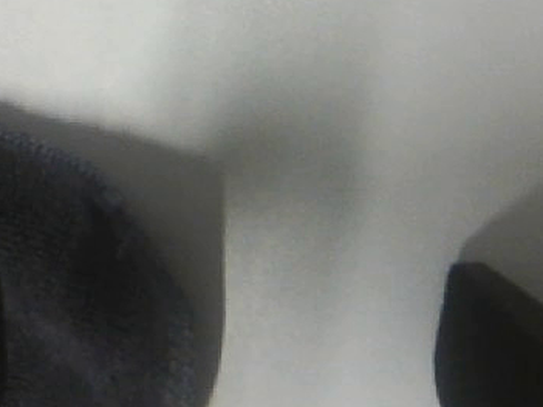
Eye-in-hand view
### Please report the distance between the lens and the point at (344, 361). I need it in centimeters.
About 14.1 cm.

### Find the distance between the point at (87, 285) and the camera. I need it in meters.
0.147 m or so.

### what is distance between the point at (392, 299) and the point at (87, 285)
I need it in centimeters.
The distance is about 5.7 cm.

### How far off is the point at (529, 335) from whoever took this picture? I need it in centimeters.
Estimated at 9.9 cm.

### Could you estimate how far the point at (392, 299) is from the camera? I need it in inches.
Roughly 5.3 in from the viewpoint.

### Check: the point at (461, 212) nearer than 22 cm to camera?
yes

